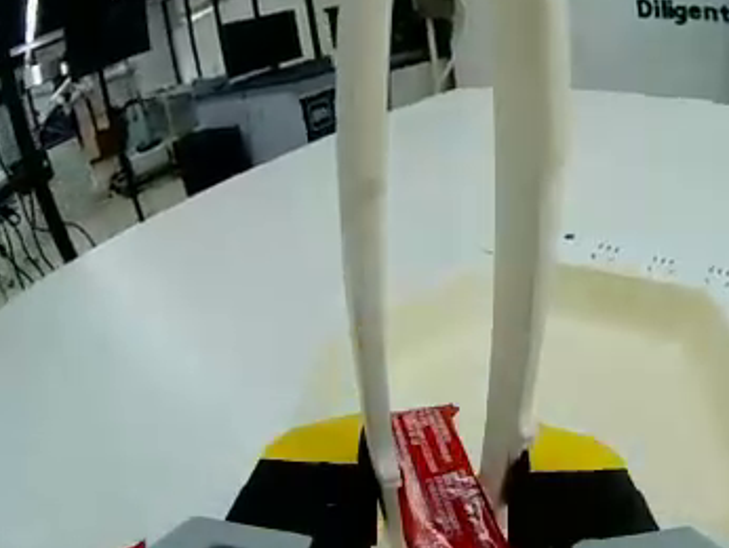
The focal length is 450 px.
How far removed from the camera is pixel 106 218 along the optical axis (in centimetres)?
337.4

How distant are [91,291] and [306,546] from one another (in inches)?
17.92

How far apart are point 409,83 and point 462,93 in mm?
1541

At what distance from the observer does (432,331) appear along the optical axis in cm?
24.2

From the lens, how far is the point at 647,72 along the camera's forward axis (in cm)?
183.2

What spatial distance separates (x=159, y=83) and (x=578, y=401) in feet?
19.88

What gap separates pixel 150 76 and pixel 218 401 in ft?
19.29

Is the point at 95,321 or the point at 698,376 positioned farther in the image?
the point at 95,321

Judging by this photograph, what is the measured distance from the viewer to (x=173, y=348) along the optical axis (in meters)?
0.30

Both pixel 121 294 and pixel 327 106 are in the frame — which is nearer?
pixel 121 294

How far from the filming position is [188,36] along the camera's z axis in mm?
4838

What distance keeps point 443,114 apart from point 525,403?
74.2 centimetres

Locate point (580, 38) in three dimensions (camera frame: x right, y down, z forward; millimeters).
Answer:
(1162, -1286, 1981)

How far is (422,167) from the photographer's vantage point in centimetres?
52.5

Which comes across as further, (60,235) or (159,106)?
(159,106)

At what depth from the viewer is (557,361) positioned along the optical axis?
210mm

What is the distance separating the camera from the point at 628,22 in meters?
1.75

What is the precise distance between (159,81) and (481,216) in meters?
5.88

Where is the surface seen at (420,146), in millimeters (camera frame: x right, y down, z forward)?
(77, -179, 602)

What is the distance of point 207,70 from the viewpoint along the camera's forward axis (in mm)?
5062

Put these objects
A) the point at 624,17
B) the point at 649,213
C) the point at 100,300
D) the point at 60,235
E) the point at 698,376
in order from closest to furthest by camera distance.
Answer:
the point at 698,376
the point at 649,213
the point at 100,300
the point at 60,235
the point at 624,17

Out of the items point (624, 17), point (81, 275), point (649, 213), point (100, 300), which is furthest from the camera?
point (624, 17)

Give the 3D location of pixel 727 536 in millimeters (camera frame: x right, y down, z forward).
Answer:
(124, 104, 100)
